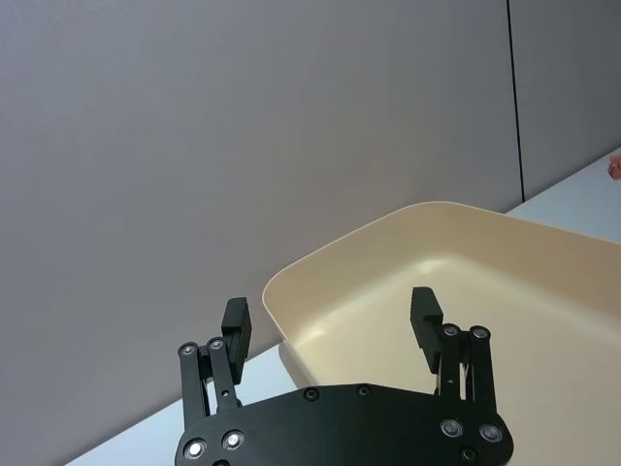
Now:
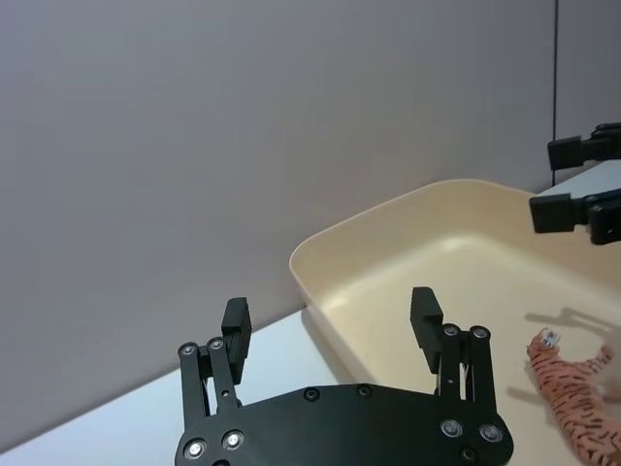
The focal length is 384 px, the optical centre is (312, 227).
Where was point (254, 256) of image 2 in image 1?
[227, 290]
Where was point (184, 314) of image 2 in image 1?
[155, 355]
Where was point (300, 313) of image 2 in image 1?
[277, 347]
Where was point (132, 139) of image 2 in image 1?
[91, 176]
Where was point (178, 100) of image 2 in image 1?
[138, 135]
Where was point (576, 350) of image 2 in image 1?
[558, 372]
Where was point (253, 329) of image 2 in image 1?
hidden
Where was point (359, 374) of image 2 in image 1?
hidden
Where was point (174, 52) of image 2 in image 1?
[132, 87]
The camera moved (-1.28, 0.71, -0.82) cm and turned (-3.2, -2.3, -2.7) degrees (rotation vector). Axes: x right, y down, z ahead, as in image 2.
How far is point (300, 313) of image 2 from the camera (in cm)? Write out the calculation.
Match in image 1: (277, 347)
Lens distortion: small
With the camera's turn undone = (277, 347) rotated by (3.2, 2.3, 2.7) degrees = (288, 322)
Parallax in x = 288 − 300 = -12 px
Pixels from centre = 288 − 312 = -24 px
Depth = (focal length × move right − pixels from centre × move ahead) ÷ parallax = (384 × (-1.28) − (-24) × (-0.82)) ÷ (-12) = (-491.52 − 19.68) ÷ (-12) = -511.2 ÷ (-12) = 42.6 cm
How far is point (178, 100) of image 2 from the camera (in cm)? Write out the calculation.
Match in image 1: (138, 135)
Lens distortion: small
With the camera's turn undone = (138, 135) rotated by (3.2, 2.3, 2.7) degrees = (159, 106)
Parallax in x = 159 − 178 = -19 px
Pixels from centre = 159 − 312 = -153 px
Depth = (focal length × move right − pixels from centre × move ahead) ÷ parallax = (384 × (-1.28) − (-153) × (-0.82)) ÷ (-19) = (-491.52 − 125.46) ÷ (-19) = -616.98 ÷ (-19) = 32.5 cm
